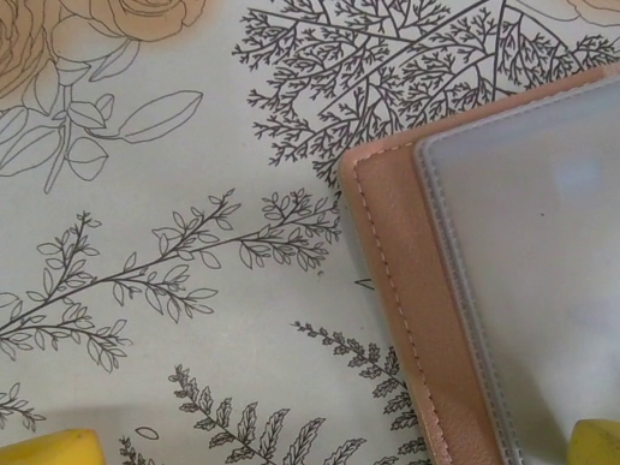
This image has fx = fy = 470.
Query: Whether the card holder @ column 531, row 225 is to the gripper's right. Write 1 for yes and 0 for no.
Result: 1
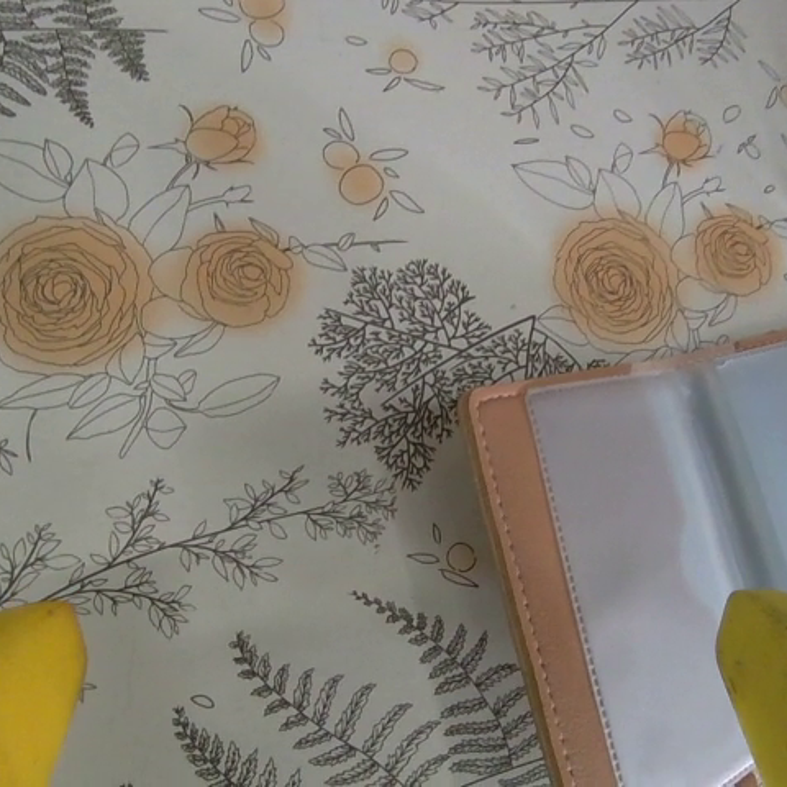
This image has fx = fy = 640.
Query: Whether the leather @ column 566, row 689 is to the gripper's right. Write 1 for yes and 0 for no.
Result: 1
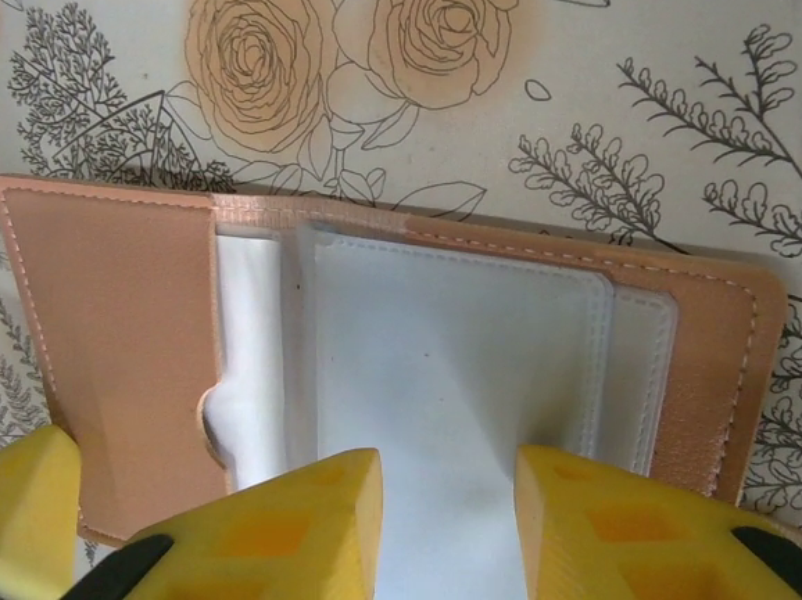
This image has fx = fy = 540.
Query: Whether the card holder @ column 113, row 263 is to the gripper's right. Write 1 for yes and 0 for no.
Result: 0
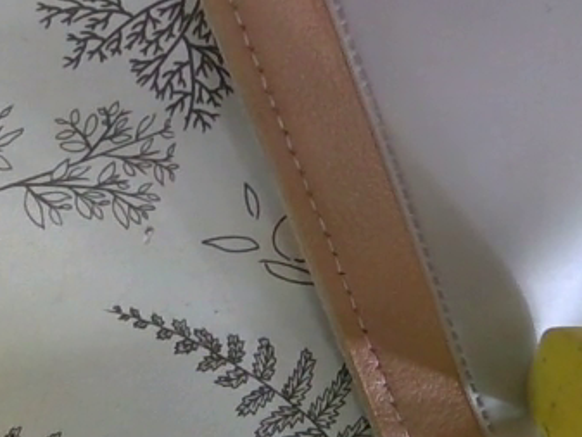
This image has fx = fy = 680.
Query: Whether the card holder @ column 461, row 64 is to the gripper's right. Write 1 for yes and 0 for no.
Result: 1
